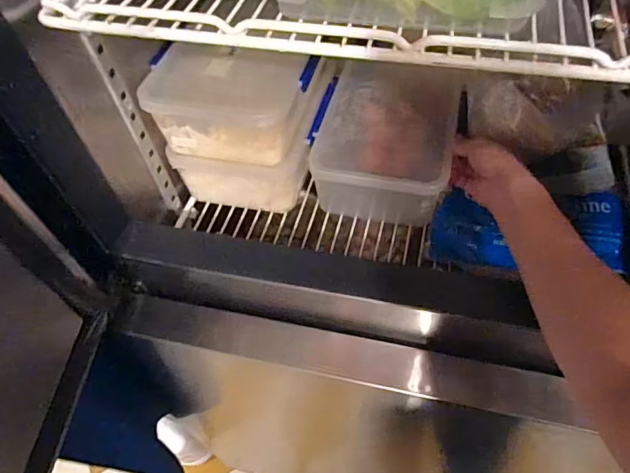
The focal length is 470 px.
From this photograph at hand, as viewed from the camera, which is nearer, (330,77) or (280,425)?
(330,77)

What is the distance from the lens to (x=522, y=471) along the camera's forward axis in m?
1.086

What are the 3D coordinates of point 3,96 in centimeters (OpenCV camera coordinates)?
(-24.0, -10.7, 37.9)

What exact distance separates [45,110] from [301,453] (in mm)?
1180

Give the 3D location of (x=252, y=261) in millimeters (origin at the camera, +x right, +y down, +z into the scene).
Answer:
(-75, 30, 569)

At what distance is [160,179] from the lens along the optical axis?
58.5cm

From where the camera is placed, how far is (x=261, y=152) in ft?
1.738

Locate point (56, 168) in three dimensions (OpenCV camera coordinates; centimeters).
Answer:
(-23.0, -6.0, 43.3)

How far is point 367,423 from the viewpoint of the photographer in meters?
1.314

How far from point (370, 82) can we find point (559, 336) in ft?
1.344

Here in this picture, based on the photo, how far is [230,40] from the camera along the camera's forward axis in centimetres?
34.2

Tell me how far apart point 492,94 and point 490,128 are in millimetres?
39

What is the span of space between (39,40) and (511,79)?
46.9 cm

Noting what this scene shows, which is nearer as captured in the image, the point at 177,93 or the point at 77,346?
the point at 77,346

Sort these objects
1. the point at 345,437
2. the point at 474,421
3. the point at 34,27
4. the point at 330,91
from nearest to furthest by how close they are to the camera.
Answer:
the point at 34,27
the point at 330,91
the point at 474,421
the point at 345,437

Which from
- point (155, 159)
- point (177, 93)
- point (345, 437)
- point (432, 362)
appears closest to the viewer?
point (177, 93)

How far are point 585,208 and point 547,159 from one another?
0.262ft

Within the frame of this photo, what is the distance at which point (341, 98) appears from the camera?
608mm

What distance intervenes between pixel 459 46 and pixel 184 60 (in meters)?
0.325

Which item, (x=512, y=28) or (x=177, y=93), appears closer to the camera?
(x=512, y=28)

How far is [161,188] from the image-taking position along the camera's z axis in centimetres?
59.3

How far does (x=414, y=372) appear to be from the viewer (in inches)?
40.40

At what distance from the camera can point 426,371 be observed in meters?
1.016
